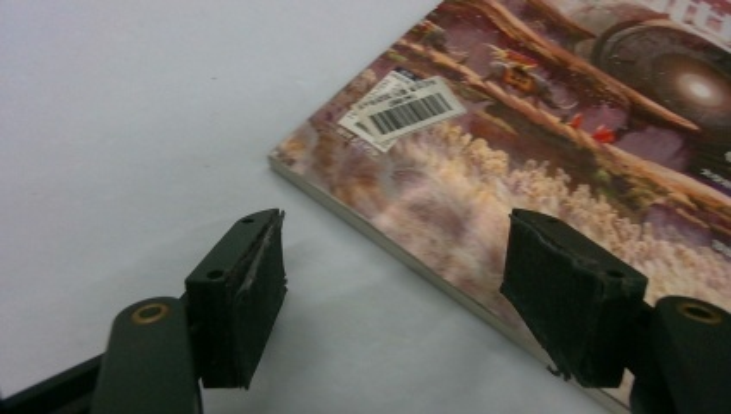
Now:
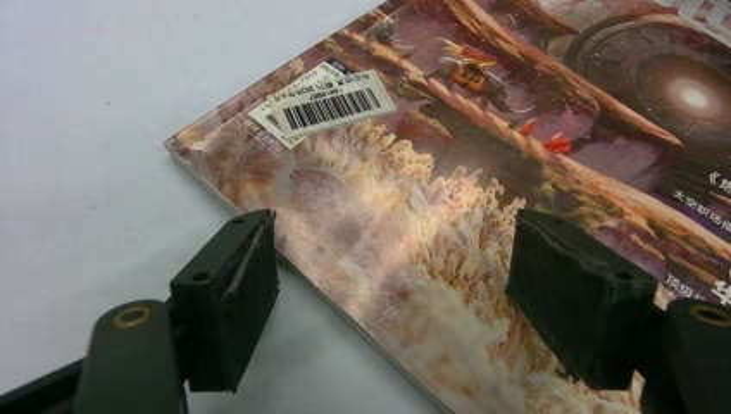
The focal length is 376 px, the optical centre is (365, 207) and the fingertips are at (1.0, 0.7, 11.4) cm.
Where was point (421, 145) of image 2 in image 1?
[493, 143]
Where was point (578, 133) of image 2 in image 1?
[617, 124]
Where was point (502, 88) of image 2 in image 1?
[547, 88]
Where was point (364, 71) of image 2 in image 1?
[430, 77]
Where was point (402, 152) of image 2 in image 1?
[480, 150]
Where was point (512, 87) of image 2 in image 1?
[555, 86]
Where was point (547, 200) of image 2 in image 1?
[605, 185]
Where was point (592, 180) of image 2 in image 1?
[636, 164]
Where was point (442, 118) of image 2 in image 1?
[504, 117]
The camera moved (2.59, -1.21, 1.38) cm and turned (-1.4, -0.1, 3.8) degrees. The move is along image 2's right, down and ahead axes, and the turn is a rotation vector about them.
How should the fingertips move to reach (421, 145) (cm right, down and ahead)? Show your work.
In image 1: (493, 143)
Lens distortion: small
With the camera's turn undone = (493, 143) rotated by (1.4, 0.1, -3.8) degrees = (489, 125)
Parallax in x = 489 - 421 = 68 px
Pixels from centre = 489 - 365 = 124 px
Depth = (focal length · move right - pixels from centre · move ahead) / parallax = (376 · 2.59 - 124 · 1.38) / 68 = (973.84 - 171.12) / 68 = 802.72 / 68 = 11.8 cm
Right of the camera = (x - centre x) · depth / focal length = (421 - 365) · 11.8 / 376 = 1.8 cm
Down from the camera = (y - centre y) · depth / focal length = (145 - 207) · 11.8 / 376 = -1.9 cm
Offset = (right, down, depth) - fingertips = (1.8, -1.9, 11.8) - (1.0, 0.7, 11.4) = (0.8, -2.6, 0.4) cm
Would the fingertips close on that exact spot? no
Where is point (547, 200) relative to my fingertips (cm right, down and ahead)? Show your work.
In image 1: (605, 185)
Lens distortion: small
With the camera's turn undone = (605, 185) rotated by (1.4, 0.1, -3.8) degrees = (604, 160)
Parallax in x = 604 - 547 = 57 px
Pixels from centre = 604 - 365 = 239 px
Depth = (focal length · move right - pixels from centre · move ahead) / parallax = (376 · 2.59 - 239 · 1.38) / 57 = (973.84 - 329.82) / 57 = 644.02 / 57 = 11.3 cm
Right of the camera = (x - centre x) · depth / focal length = (547 - 365) · 11.3 / 376 = 5.5 cm
Down from the camera = (y - centre y) · depth / focal length = (200 - 207) · 11.3 / 376 = -0.2 cm
Offset = (right, down, depth) - fingertips = (5.5, -0.2, 11.3) - (1.0, 0.7, 11.4) = (4.5, -0.9, -0.1) cm
Would the fingertips close on that exact spot? maybe
